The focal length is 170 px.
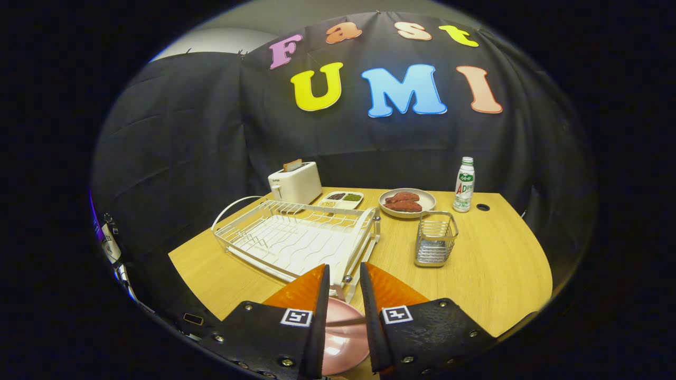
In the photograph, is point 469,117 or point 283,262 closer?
point 283,262

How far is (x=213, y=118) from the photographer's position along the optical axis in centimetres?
67.7

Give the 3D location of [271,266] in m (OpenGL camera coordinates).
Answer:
(-0.138, -0.153, -0.286)

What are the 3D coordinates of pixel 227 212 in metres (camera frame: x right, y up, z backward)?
(-0.692, -0.109, -0.867)

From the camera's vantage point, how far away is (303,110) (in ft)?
2.57

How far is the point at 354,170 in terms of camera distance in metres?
0.83

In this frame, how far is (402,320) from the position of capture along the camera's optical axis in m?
0.06

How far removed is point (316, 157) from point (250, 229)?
0.54 metres

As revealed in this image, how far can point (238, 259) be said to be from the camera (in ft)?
1.25

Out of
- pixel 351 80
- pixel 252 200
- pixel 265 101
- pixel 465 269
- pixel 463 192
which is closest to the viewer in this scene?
pixel 465 269

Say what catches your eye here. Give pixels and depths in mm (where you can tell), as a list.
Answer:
- slim plastic bottle [464,184]: 444 mm
- small silvery wire basket [435,240]
- boxy cream toaster [294,183]: 591 mm
- divided rectangular white dish [341,199]: 684 mm
- pale wood-grain table [491,274]
- white wire dish rack [296,240]

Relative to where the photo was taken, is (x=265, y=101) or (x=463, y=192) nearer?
(x=463, y=192)

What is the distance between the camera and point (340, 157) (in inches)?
32.56

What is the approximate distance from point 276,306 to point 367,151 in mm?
775

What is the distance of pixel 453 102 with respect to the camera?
1.677 feet

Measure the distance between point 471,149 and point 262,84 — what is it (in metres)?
1.22

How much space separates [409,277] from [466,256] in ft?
0.49

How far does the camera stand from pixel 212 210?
79.0cm
